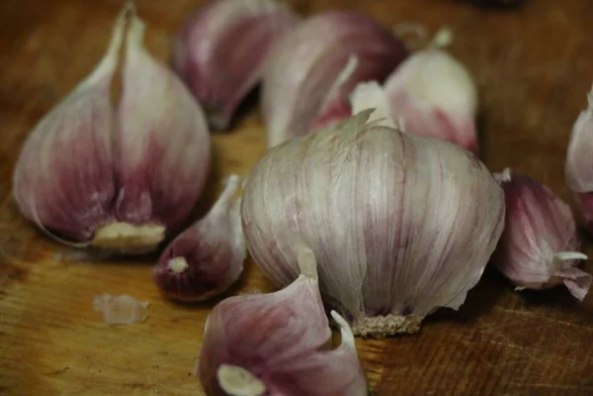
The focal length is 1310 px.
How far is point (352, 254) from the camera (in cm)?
24.4
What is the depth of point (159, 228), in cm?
27.0
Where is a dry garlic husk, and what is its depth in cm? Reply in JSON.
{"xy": [376, 221], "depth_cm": 24.3}
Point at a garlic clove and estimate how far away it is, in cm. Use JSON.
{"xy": [155, 150], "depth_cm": 27.6}
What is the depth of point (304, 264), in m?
0.24
